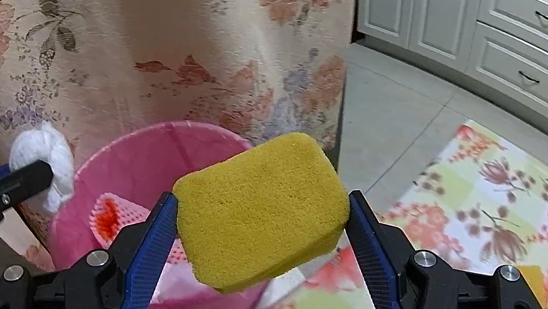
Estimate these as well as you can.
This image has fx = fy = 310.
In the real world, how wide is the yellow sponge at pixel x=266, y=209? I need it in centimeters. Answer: 6.6 cm wide.
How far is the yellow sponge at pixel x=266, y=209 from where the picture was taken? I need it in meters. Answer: Looks like 0.113 m.
